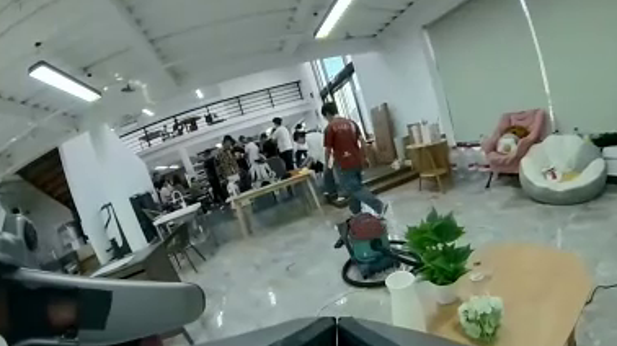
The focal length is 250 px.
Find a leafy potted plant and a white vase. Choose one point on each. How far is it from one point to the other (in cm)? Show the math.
Leafy potted plant: at (433, 240), depth ≈ 74.1 cm
White vase: at (408, 315), depth ≈ 62.6 cm
Gap in the image plane ≈ 21.6 cm
Depth gap = 74.1 − 62.6 = 11.5 cm
Distance = √(gap in the image plane² + depth gap²) = √(21.6² + 11.5²) = 24.5 cm
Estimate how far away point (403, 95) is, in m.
4.443
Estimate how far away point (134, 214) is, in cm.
352.7
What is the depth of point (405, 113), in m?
4.572
